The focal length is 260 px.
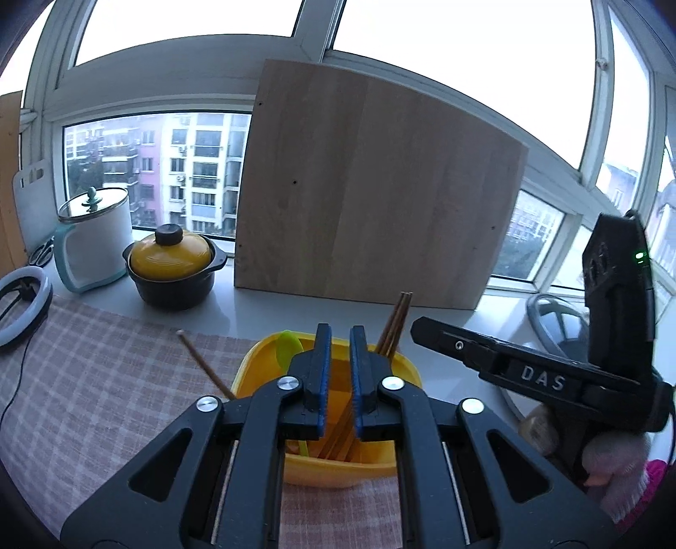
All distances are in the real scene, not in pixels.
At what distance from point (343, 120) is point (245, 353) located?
361mm

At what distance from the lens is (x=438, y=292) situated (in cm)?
51.4

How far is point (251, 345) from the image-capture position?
1.102 ft

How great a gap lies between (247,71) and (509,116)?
561 mm

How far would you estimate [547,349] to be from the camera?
26.3 cm

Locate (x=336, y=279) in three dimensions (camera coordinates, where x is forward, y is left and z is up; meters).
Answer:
(0.459, 0.005, -0.018)

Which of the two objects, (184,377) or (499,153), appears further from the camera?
(499,153)

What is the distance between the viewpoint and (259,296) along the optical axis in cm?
43.1

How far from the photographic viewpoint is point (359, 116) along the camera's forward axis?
34.4 cm

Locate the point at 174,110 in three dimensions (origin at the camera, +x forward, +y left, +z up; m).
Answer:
(0.341, 0.303, 0.291)

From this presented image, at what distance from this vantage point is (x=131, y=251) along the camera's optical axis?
0.314m

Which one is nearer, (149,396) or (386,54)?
(149,396)

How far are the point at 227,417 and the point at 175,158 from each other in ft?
1.781

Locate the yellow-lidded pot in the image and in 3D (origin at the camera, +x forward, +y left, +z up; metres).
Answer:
[171, 262], at (0.315, 0.237, 0.009)

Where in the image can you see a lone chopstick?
(205, 365)

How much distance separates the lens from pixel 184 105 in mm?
330

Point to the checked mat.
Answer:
(106, 380)

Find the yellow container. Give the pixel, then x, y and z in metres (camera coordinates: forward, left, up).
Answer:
(325, 469), at (0.119, 0.008, -0.118)

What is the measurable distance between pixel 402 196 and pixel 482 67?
1.251ft

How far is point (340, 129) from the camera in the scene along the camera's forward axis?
13.75 inches

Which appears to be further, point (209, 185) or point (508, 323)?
point (508, 323)
